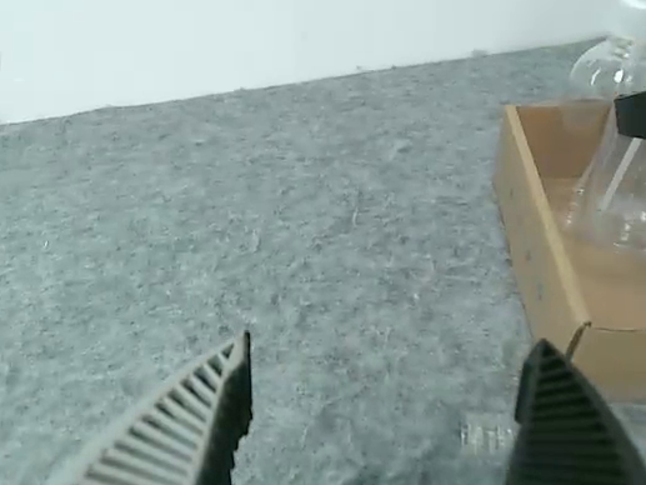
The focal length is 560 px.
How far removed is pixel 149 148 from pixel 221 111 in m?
0.070

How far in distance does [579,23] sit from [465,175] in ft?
0.859

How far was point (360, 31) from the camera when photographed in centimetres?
52.9

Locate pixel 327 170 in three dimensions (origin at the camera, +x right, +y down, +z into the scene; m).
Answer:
(0.004, -0.052, 0.411)

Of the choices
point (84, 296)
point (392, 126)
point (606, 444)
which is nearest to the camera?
point (606, 444)

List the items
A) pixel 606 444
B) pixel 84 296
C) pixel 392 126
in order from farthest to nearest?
pixel 392 126 > pixel 84 296 > pixel 606 444

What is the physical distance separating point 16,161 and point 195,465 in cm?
44.5

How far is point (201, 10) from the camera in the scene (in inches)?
19.69

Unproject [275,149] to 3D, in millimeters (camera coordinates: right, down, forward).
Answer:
(-37, -72, 437)

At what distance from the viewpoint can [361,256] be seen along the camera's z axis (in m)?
0.337

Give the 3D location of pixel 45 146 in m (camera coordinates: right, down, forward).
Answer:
(-0.229, -0.079, 0.466)

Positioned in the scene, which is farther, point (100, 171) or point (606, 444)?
point (100, 171)

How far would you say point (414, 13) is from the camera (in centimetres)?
52.4

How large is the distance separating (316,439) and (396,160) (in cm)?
23.3

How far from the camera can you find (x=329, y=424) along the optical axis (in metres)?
0.244

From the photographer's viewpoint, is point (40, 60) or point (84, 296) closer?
point (84, 296)

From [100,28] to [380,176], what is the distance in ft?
0.963

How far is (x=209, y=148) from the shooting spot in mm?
445

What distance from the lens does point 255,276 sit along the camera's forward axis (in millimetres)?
326

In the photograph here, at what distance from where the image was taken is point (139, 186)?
0.414 metres

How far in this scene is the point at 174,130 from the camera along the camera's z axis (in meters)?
0.466

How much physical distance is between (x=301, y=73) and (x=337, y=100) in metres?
0.079
